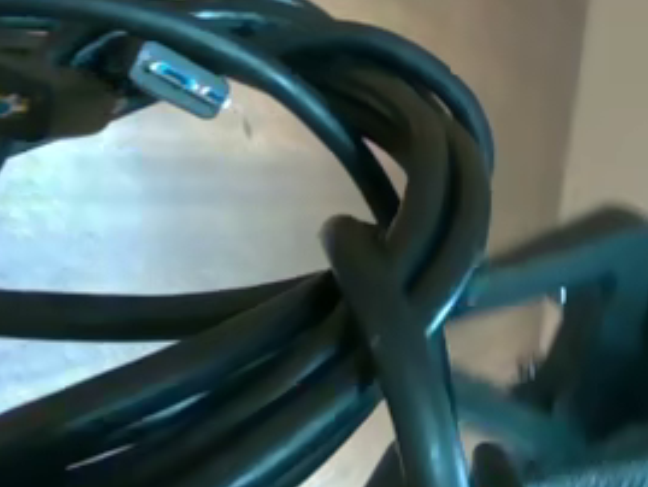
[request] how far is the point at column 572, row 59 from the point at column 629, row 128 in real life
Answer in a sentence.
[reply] In the real scene, the point at column 629, row 128 and the point at column 572, row 59 are separated by 4 inches, point to point.
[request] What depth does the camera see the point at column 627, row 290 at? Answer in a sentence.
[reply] From the lens, the point at column 627, row 290 is about 7 inches away.
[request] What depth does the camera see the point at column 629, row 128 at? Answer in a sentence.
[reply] From the viewpoint of this photo, the point at column 629, row 128 is 32 inches away.
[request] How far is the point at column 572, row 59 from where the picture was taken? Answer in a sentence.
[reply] The point at column 572, row 59 has a depth from the camera of 31 inches.
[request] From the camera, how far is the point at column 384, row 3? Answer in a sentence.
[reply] From the look of it, the point at column 384, row 3 is 18 inches from the camera.
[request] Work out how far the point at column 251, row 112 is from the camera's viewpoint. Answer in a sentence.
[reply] The distance from the camera to the point at column 251, row 112 is 15 inches.
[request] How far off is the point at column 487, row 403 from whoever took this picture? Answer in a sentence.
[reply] The point at column 487, row 403 appears at a camera distance of 6 inches.
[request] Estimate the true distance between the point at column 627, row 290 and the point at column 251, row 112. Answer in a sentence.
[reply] Measured point to point, the point at column 627, row 290 and the point at column 251, row 112 are 9 inches apart.
